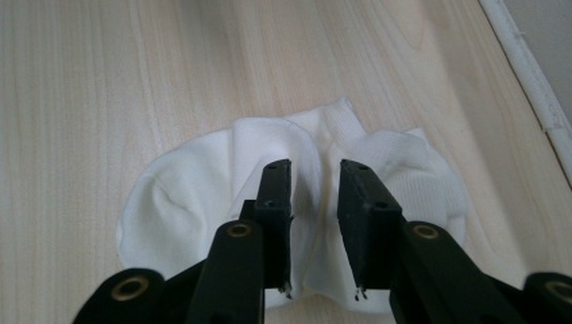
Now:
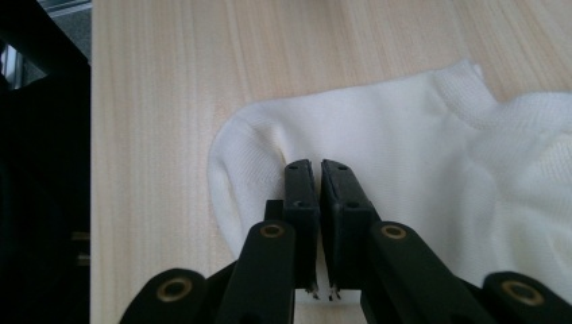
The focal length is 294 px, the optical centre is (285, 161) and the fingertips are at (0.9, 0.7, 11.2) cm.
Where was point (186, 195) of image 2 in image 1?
[95, 226]
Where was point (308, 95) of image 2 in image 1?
[210, 132]
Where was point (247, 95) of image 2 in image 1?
[155, 129]
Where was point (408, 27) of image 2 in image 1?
[297, 70]
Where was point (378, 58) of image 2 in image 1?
[271, 97]
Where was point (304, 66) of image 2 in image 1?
[207, 104]
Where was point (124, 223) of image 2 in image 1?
[29, 258]
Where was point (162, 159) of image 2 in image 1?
[71, 193]
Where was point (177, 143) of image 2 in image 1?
[86, 177]
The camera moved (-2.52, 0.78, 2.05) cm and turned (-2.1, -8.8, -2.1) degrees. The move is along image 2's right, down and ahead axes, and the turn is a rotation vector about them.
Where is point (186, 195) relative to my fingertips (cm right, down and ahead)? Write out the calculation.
Match in image 1: (95, 226)
Lens distortion: small
Without the rotation = (95, 226) rotated by (2.1, 8.8, 2.1) degrees = (153, 204)
Shift in x = 153 - 186 = -33 px
Pixels from centre = 153 - 285 = -132 px
Depth = (focal length * move right - pixels from centre * move ahead) / shift = (294 * (-2.52) - (-132) * 2.05) / (-33) = (-740.88 - (-270.6)) / (-33) = -470.28 / (-33) = 14.3 cm
Right of the camera = (x - centre x) * depth / focal length = (186 - 285) * 14.3 / 294 = -4.8 cm
Down from the camera = (y - centre y) * depth / focal length = (195 - 161) * 14.3 / 294 = 1.7 cm
From the fingertips = (right, down, depth) - fingertips = (-4.8, 1.7, 14.3) - (0.9, 0.7, 11.2) = (-5.7, 1.0, 3.1) cm
Between the fingers? no
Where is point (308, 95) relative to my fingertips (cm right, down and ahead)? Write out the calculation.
Match in image 1: (210, 132)
Lens distortion: small
Without the rotation = (210, 132) rotated by (2.1, 8.8, 2.1) degrees = (258, 120)
Shift in x = 258 - 308 = -50 px
Pixels from centre = 258 - 285 = -27 px
Depth = (focal length * move right - pixels from centre * move ahead) / shift = (294 * (-2.52) - (-27) * 2.05) / (-50) = (-740.88 - (-55.35)) / (-50) = -685.53 / (-50) = 13.7 cm
Right of the camera = (x - centre x) * depth / focal length = (308 - 285) * 13.7 / 294 = 1.1 cm
Down from the camera = (y - centre y) * depth / focal length = (95 - 161) * 13.7 / 294 = -3.1 cm
From the fingertips = (right, down, depth) - fingertips = (1.1, -3.1, 13.7) - (0.9, 0.7, 11.2) = (0.2, -3.8, 2.5) cm
Between the fingers? no
